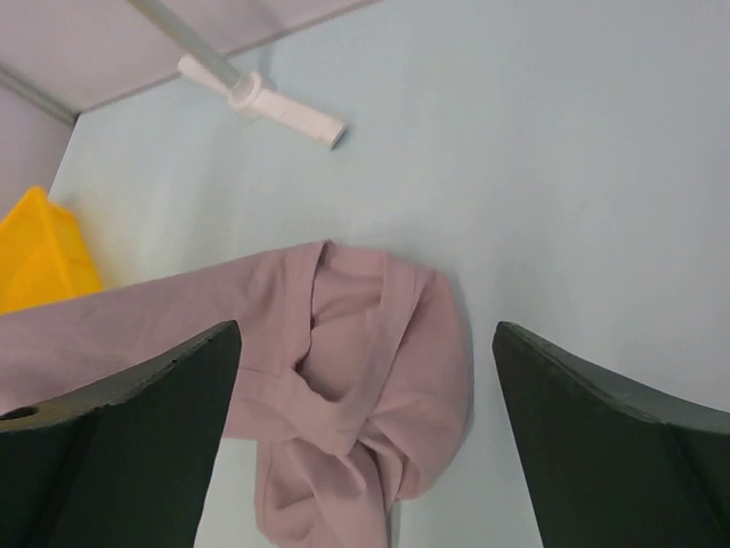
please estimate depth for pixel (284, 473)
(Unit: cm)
38.4 centimetres.
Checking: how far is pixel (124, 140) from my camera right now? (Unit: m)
0.722 metres.
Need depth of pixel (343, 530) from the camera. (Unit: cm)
32.2 centimetres.
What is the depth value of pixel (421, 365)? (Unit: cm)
35.6 centimetres.
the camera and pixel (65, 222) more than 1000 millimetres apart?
No.
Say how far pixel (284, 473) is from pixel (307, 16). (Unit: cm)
57.2 centimetres.
